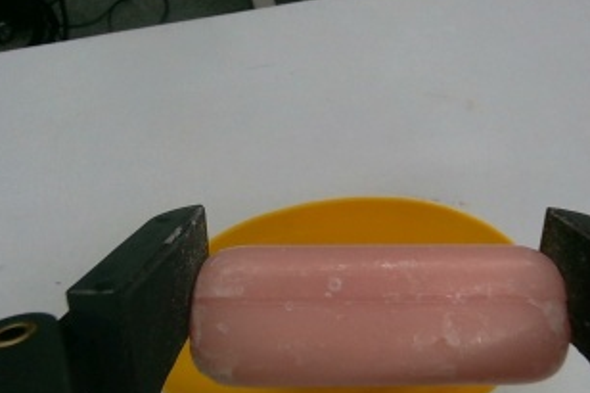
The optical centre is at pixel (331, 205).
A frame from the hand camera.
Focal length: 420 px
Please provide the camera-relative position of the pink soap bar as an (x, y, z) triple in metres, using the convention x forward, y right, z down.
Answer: (0.078, 0.001, 0.020)
